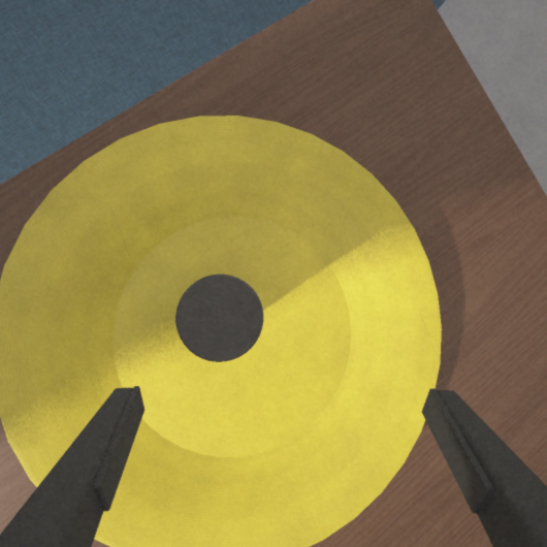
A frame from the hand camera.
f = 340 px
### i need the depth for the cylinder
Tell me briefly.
5.6 inches.

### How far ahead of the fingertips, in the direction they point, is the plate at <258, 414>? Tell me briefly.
About 2.4 inches, forward only.

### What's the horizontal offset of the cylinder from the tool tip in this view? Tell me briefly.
About 1.0 inches left.

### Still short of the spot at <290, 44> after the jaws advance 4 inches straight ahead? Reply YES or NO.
YES.

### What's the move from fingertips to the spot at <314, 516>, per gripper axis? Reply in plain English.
1.0 inches right, 5.0 inches down and 0.9 inches forward in the gripper frame.

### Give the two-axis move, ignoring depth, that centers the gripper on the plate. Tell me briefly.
0.4 inches left and 3.2 inches down, then it's aligned.

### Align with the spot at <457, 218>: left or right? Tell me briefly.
It's right for the spot at <457, 218>.

